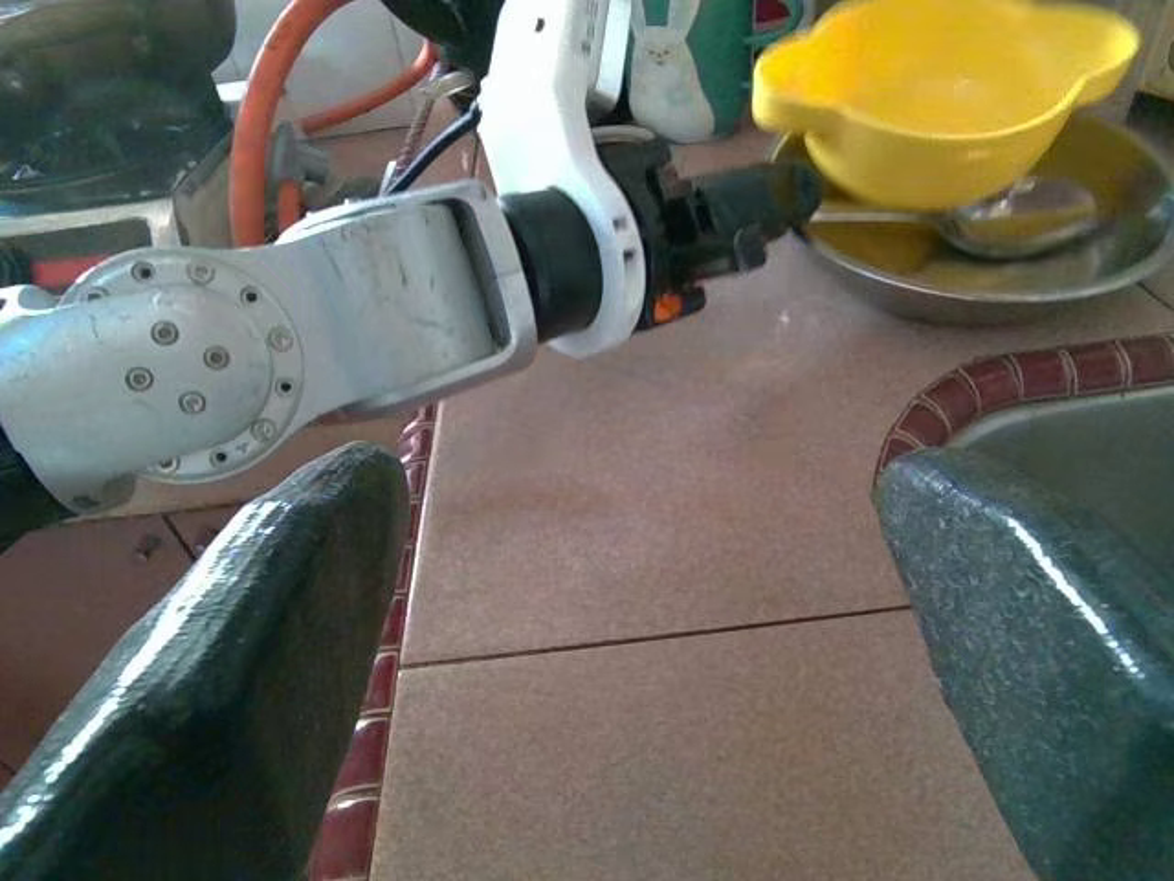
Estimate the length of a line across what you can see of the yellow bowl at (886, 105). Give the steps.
Real span ~ 12.1 cm
Opposite edges: (754, 105), (1081, 105)
Apparent span = 1081 - 754 = 327 px
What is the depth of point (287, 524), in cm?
7.3
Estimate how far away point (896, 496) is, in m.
0.095
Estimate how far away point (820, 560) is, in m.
0.212
